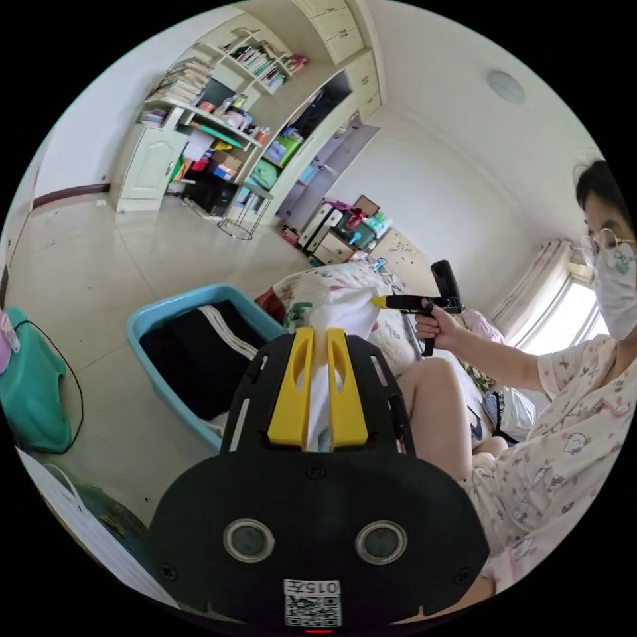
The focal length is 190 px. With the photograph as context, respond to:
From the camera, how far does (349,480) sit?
44 mm

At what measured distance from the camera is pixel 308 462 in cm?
4.9

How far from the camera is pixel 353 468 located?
0.155 ft
